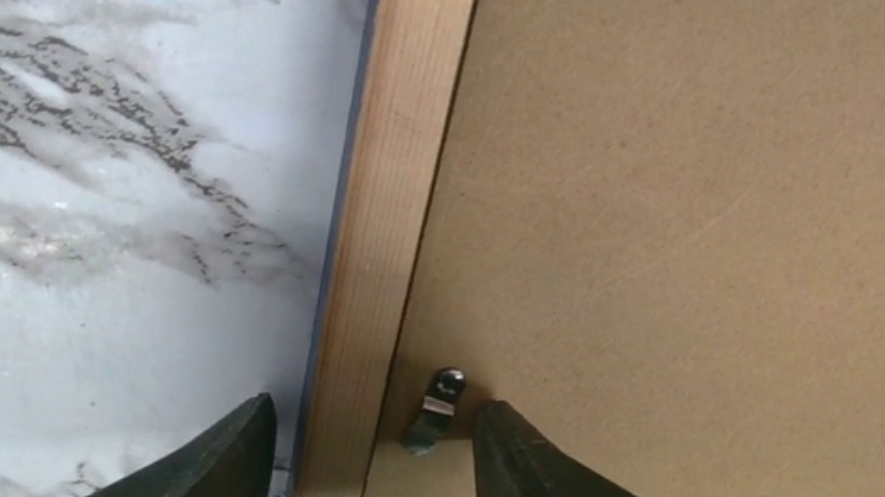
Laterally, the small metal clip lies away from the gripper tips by 1.5 cm to the right.
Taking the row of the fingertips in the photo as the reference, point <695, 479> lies below it.
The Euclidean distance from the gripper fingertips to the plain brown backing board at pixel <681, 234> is 7.7 cm.
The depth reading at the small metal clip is 14.9 cm.
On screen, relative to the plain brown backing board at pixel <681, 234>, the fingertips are lower.
